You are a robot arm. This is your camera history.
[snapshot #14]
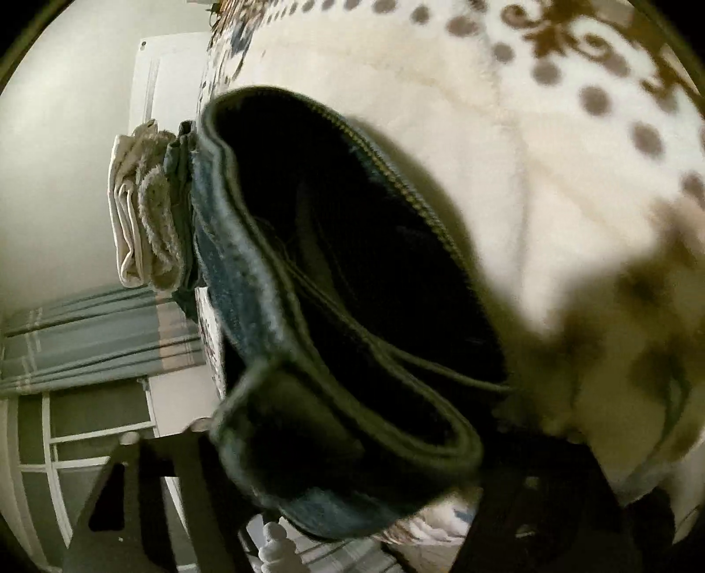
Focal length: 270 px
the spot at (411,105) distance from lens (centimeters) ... 6
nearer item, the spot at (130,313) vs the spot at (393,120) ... spot at (393,120)
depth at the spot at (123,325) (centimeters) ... 154
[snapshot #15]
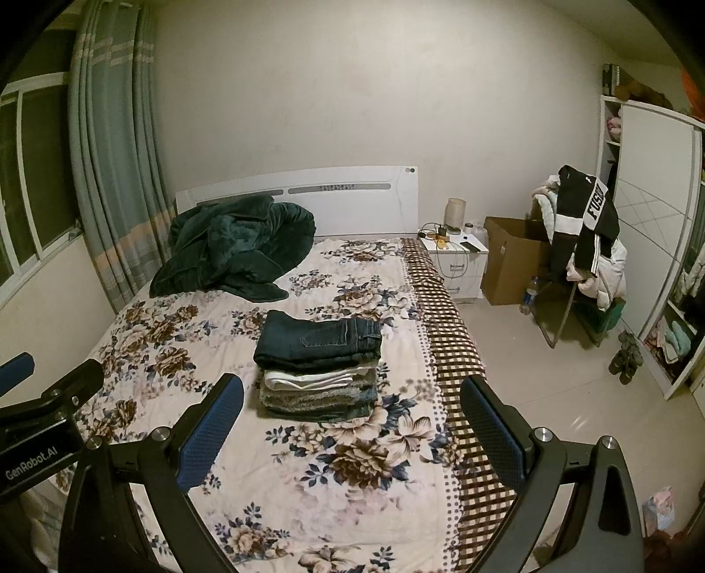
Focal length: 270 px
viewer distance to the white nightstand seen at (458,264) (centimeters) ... 181
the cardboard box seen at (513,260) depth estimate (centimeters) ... 175
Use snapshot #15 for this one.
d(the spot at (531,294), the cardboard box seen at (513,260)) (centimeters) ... 34
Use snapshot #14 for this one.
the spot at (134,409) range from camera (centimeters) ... 137
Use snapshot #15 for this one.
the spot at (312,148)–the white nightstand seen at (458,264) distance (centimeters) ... 130
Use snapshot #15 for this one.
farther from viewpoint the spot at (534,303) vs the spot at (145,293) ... spot at (534,303)
